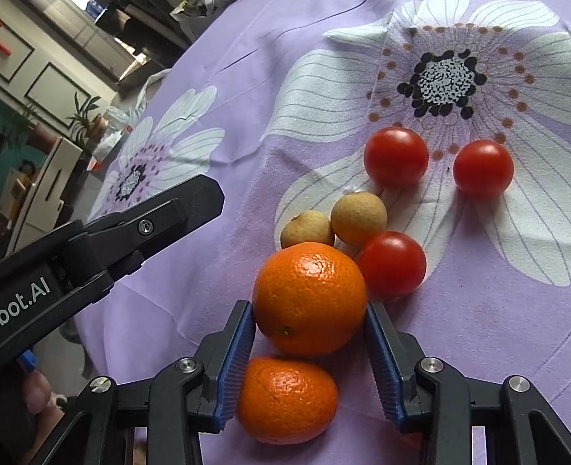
1. is the smaller orange near (288, 399) closer than 65 mm to the camera
Nope
2. i need the depth for the red tomato near (390, 263)
(in mm) Digits only.
114
3. camera to pixel (381, 322) distance pls
(in mm) Digits only.
96
4. Camera distance of pixel (49, 208) in mm? Digits only.
1555
